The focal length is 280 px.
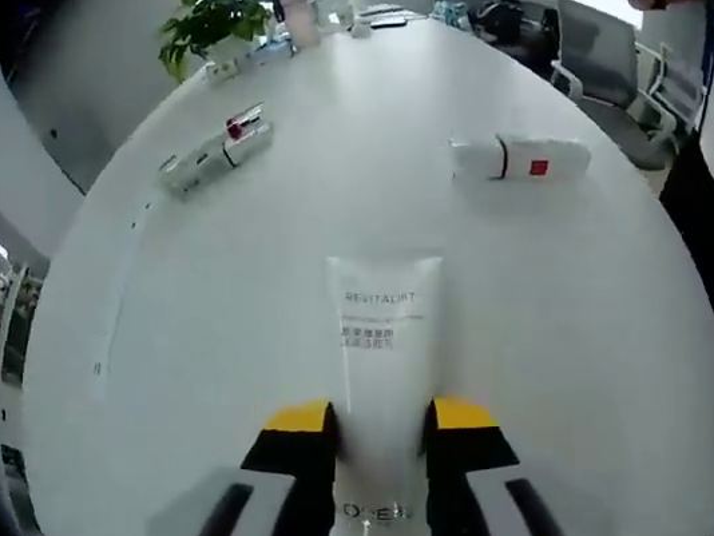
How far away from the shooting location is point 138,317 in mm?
208

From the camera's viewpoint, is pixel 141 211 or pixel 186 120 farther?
pixel 186 120

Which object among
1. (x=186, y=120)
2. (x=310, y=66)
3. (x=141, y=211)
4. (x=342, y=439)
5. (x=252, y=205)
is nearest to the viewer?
(x=342, y=439)

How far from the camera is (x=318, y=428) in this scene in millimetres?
86

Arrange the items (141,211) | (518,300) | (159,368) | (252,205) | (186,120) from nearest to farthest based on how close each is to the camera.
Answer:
1. (518,300)
2. (159,368)
3. (252,205)
4. (141,211)
5. (186,120)

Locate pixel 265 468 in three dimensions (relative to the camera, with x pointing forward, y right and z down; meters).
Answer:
(0.064, -0.028, 0.058)

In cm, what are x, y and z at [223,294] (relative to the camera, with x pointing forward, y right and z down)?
(19.5, -10.0, 1.9)

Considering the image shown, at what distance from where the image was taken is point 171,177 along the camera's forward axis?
0.889ft

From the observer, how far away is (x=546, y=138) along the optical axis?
16.7cm

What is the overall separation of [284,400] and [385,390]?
3.00 inches

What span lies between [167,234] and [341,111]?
0.791 ft

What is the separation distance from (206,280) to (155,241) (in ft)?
0.41

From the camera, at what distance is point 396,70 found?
0.34 metres

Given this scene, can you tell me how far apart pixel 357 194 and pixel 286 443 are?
0.18m

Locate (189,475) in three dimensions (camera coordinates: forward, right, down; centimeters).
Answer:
(12.6, -11.6, 13.8)

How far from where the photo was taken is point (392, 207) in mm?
198

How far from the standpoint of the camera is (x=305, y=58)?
0.50m

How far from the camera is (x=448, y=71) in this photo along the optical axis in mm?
315

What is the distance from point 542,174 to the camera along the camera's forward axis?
17.6 centimetres

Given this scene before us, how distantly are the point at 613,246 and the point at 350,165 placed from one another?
0.22m

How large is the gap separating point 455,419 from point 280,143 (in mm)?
304

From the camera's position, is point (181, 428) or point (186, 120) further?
point (186, 120)

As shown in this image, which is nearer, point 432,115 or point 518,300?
point 518,300
